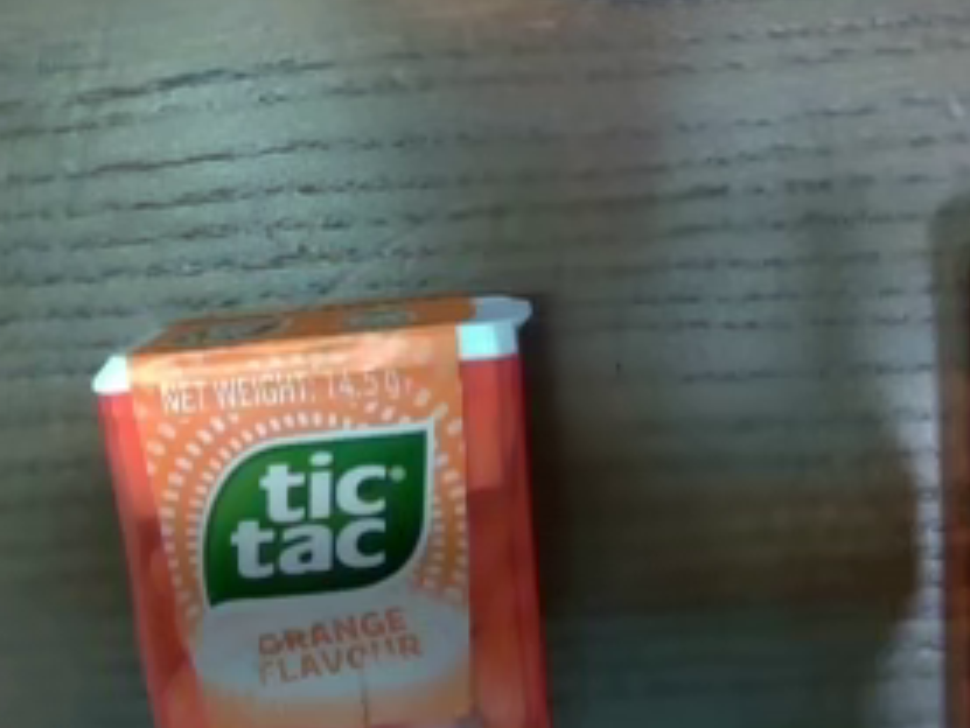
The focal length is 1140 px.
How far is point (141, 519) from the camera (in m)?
0.102
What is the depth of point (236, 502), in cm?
10.2
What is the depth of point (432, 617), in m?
0.105
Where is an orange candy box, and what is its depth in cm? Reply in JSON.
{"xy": [316, 425], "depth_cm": 10.1}
